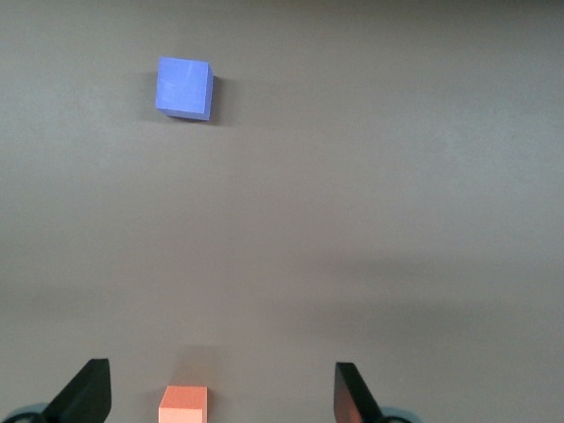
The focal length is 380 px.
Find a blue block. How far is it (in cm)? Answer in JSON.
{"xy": [185, 80], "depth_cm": 45.7}
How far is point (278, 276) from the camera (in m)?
0.554
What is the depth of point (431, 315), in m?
0.565
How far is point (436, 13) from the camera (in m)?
0.505
